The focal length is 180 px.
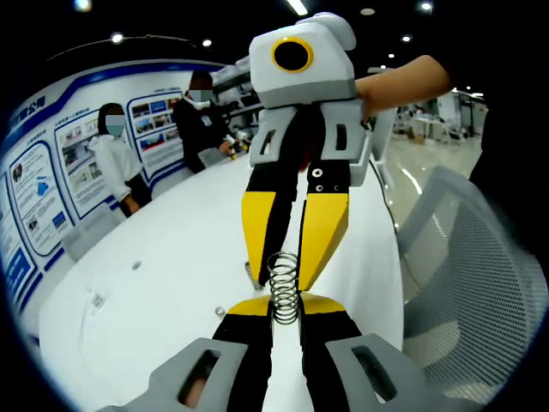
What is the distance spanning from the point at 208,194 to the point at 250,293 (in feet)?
1.888

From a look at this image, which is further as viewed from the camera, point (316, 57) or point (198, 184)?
point (198, 184)

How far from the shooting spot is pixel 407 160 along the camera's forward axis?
2588 mm

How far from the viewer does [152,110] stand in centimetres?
168.4

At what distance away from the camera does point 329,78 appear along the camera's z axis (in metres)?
0.096

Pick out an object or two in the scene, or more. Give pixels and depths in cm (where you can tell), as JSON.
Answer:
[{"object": "spring", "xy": [283, 288], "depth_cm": 8.7}, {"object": "short metal pin", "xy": [249, 274]}, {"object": "mesh chair", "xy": [479, 257]}]

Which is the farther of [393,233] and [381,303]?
[393,233]

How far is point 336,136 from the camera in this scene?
0.331 feet

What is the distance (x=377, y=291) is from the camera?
22.1cm

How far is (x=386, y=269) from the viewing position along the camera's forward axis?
250mm

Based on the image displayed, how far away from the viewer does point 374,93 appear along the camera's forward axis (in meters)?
0.166

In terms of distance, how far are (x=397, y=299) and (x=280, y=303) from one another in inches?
8.31

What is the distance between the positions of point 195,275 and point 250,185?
307 mm

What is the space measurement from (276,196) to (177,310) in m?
0.300

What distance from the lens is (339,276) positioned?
0.265 m

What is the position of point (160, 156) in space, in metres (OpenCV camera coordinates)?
(-1.565, -0.706, 1.952)

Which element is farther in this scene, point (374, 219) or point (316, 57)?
point (374, 219)

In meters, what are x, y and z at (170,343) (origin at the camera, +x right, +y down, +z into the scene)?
(-0.171, 0.208, 0.187)
